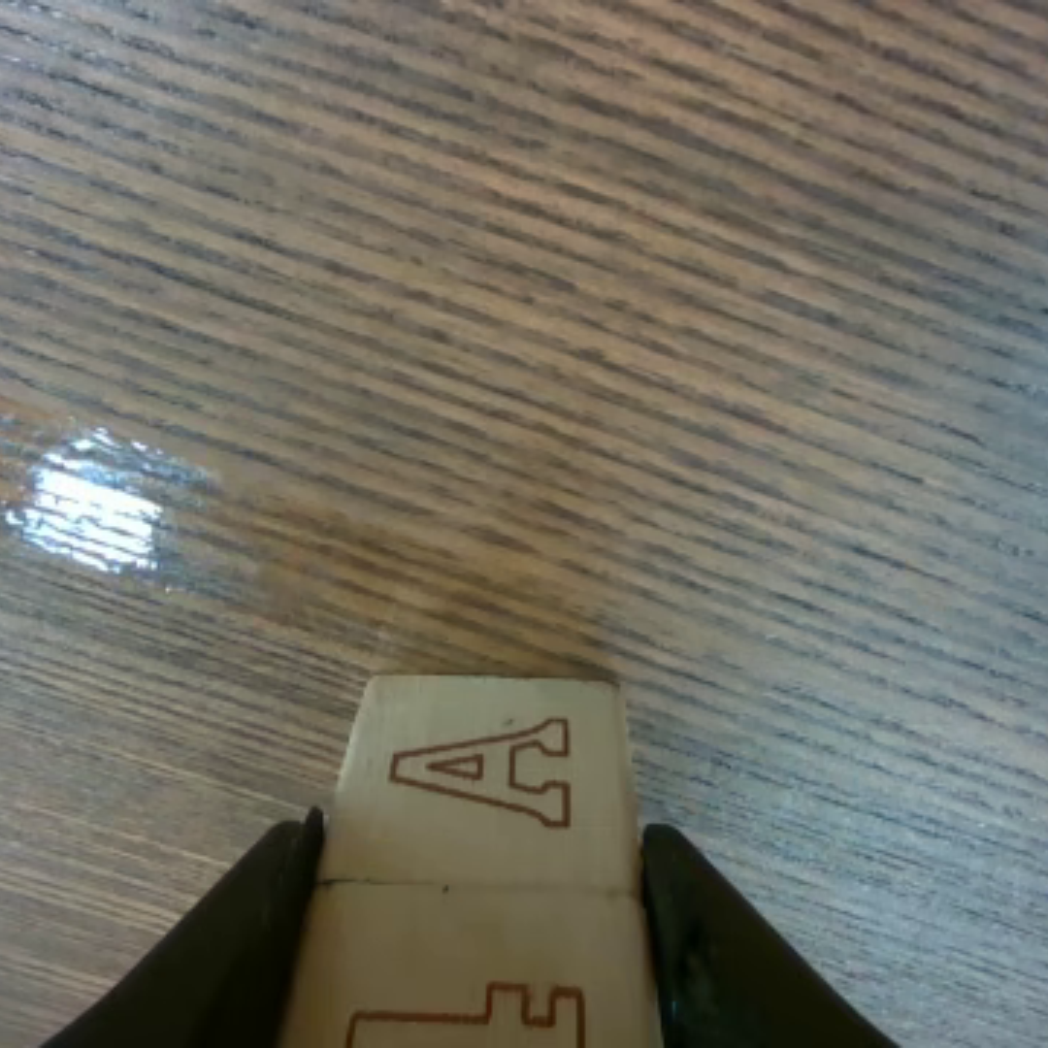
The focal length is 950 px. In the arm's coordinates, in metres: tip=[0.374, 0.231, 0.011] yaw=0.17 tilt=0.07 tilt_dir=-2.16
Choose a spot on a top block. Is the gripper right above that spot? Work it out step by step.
Top block: pixel (481, 802)
Spot straight below the gripper: (485, 730)
Gap right in the picture ≈ 0.002 m
Gap up in the picture ≈ 0.009 m (measured in the arm's xy plane; from this camera angle, the point appears below the landing spot)
Picture right, in the arm's axes = (cos(yaw), sin(yaw)) = (cos(0.17), sin(0.17)) = (0.986, 0.169)
Picture up, in the arm's axes = (-sin(yaw), cos(yaw)) = (-0.169, 0.986)
Move = gap right × picture right + gap up × picture up = 0.002 × (0.986, 0.169) + 0.009 × (-0.169, 0.986) = (0.000, 0.009) m
Target = tip + move = (0.374, 0.231) + (0.000, 0.009) = (0.374, 0.240) m
Distance to move = √(0.000² + 0.009²) = 0.009 m
Lined up (within 0.02 m)? 0.009 < 0.02, so yes
